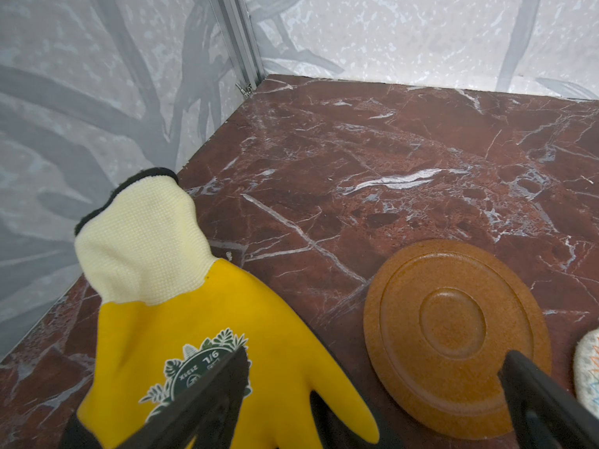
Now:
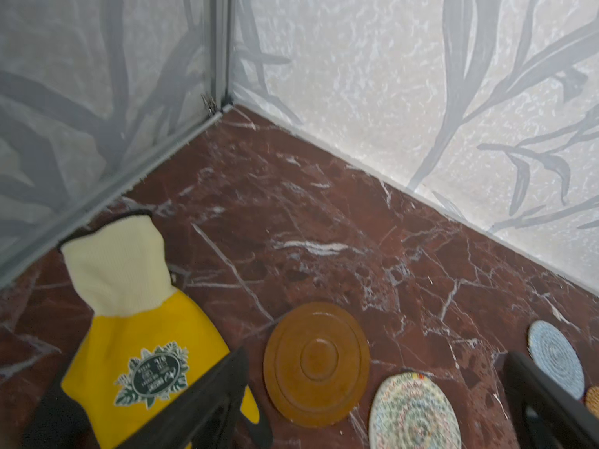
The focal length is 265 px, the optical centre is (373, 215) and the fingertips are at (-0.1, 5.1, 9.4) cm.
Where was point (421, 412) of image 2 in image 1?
out of view
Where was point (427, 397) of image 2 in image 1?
out of view
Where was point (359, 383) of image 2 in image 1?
[537, 348]
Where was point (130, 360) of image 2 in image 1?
[166, 363]
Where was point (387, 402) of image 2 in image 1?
out of view
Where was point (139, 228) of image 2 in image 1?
[158, 189]
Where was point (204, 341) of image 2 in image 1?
[270, 322]
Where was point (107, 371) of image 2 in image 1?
[125, 384]
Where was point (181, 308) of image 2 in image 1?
[230, 281]
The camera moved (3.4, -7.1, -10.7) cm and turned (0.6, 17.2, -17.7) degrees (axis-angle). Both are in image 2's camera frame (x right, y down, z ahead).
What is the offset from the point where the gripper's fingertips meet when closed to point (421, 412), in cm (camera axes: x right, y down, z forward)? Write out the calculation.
In image 1: out of view, so can't triangulate
Depth by eye ~ 28.6 cm
Right of the camera ~ 5.1 cm
Down from the camera ~ 19.9 cm
Offset = (right, down, depth) - fingertips = (5.1, 19.9, 28.6) - (-0.1, 5.1, 9.4) = (5.2, 14.8, 19.2) cm
Between the fingers? no
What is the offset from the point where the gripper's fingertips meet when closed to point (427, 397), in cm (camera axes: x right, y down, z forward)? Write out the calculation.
In image 1: out of view, so can't triangulate
Depth by eye ~ 29.8 cm
Right of the camera ~ 6.1 cm
Down from the camera ~ 19.1 cm
Offset = (right, down, depth) - fingertips = (6.1, 19.1, 29.8) - (-0.1, 5.1, 9.4) = (6.2, 14.0, 20.4) cm
Between the fingers? no
